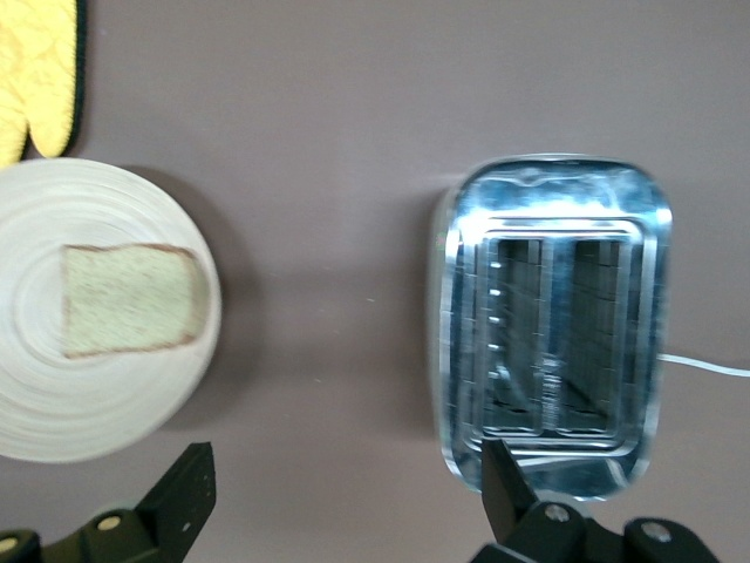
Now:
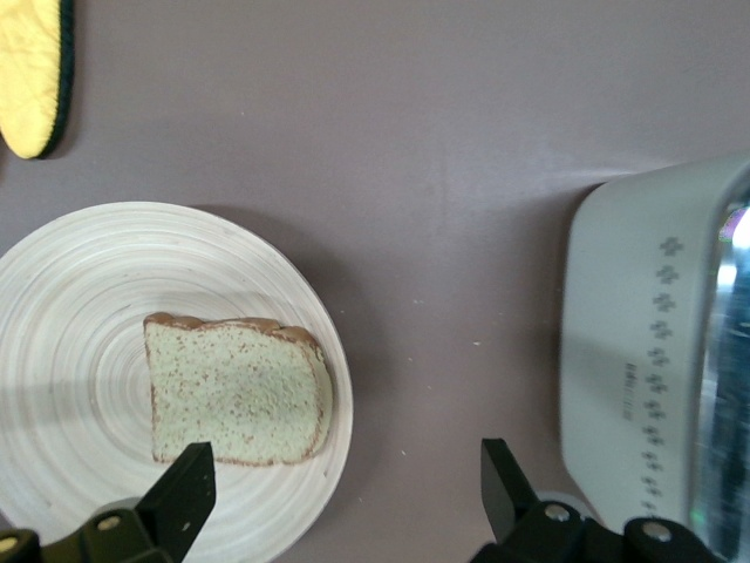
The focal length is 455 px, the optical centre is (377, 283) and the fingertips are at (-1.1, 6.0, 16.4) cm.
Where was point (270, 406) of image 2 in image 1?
[158, 302]
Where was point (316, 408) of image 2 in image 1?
[192, 299]
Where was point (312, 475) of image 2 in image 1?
[187, 356]
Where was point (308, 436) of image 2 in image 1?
[185, 321]
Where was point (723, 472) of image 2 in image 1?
[451, 355]
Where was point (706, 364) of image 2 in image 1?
[442, 289]
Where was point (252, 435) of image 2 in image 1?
[144, 327]
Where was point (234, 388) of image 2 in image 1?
[131, 292]
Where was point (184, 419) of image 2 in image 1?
[90, 320]
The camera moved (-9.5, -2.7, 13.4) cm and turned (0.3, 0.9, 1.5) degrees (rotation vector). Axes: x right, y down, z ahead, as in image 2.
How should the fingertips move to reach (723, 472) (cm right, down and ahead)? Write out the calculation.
In image 1: (451, 355)
Lens distortion: small
Corrected for the turn = (451, 355) rotated by (-0.3, -0.9, -1.5) degrees = (446, 355)
Disparity in x = 446 - 723 = -277 px
Pixels from centre = 446 - 377 = 69 px
Depth = (focal length * move right - pixels from centre * move ahead) / disparity = (455 * (-9.5) - 69 * 13.4) / (-277) = (-4322.5 - 924.6) / (-277) = -5247.1 / (-277) = 18.9 cm
Right of the camera = (x - centre x) * depth / focal length = (723 - 377) * 18.9 / 455 = 14.4 cm
Down from the camera = (y - centre y) * depth / focal length = (472 - 283) * 18.9 / 455 = 7.9 cm
From the fingertips = (right, down, depth) - fingertips = (14.4, 7.9, 18.9) - (-1.1, 6.0, 16.4) = (15.5, 1.9, 2.5) cm
Would the fingertips close on that exact spot? no
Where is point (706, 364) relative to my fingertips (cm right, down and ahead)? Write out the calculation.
In image 1: (442, 289)
Lens distortion: small
Corrected for the turn = (442, 289) rotated by (-0.3, -0.9, -1.5) degrees = (435, 290)
Disparity in x = 435 - 706 = -271 px
Pixels from centre = 435 - 377 = 58 px
Depth = (focal length * move right - pixels from centre * move ahead) / disparity = (455 * (-9.5) - 58 * 13.4) / (-271) = (-4322.5 - 777.2) / (-271) = -5099.7 / (-271) = 18.8 cm
Right of the camera = (x - centre x) * depth / focal length = (706 - 377) * 18.8 / 455 = 13.6 cm
Down from the camera = (y - centre y) * depth / focal length = (364 - 283) * 18.8 / 455 = 3.3 cm
From the fingertips = (right, down, depth) - fingertips = (13.6, 3.3, 18.8) - (-1.1, 6.0, 16.4) = (14.7, -2.7, 2.4) cm
Would the fingertips close on that exact spot? no
